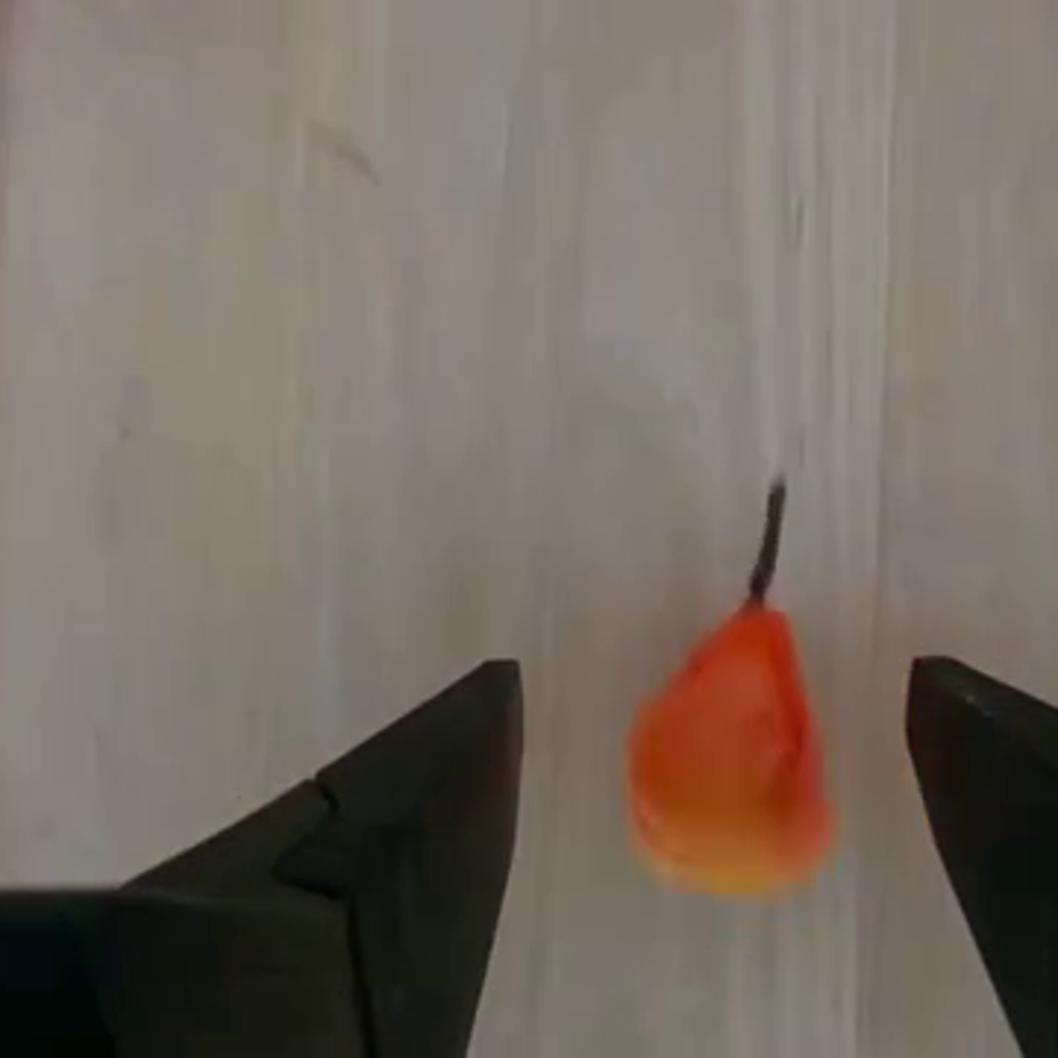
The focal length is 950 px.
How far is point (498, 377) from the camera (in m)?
0.142
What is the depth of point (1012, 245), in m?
0.139
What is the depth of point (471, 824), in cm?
8.2
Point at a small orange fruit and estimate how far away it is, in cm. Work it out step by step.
Pixel: (727, 756)
Edges: (641, 704), (803, 681)
Apparent span = sqrt((803 - 641)^2 + (704 - 681)^2) = 164 px
True span: about 2.1 cm
Depth = focal length * true span / apparent span = 950 * 2.1 / 164 = 12.2 cm
